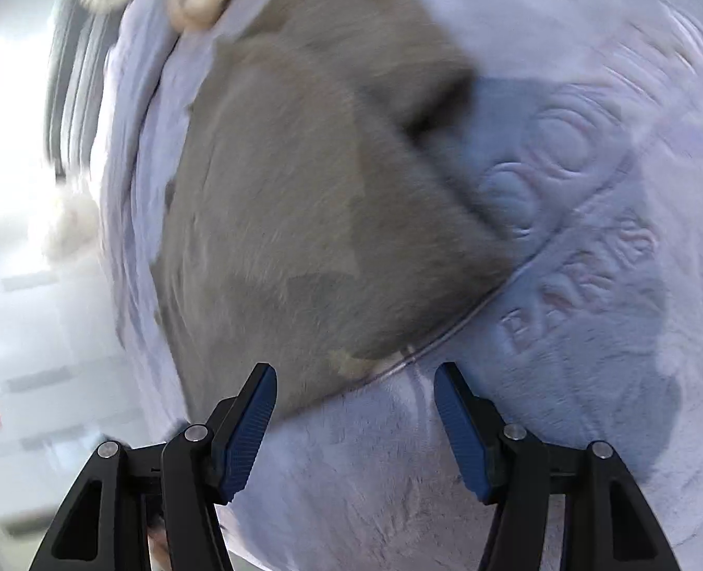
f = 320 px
Q: What's farther from the viewpoint: point x=597, y=154 or point x=401, y=72?
A: In this photo, of point x=597, y=154 and point x=401, y=72, the more distant one is point x=401, y=72.
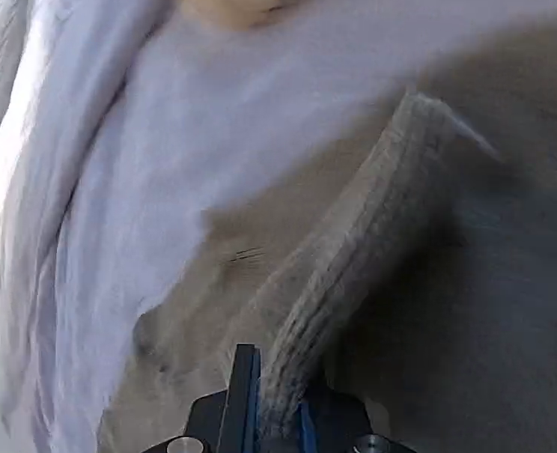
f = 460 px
Q: What's farther from the viewpoint: point x=263, y=66 or point x=497, y=253?
A: In this photo, of point x=263, y=66 and point x=497, y=253, the more distant one is point x=263, y=66.
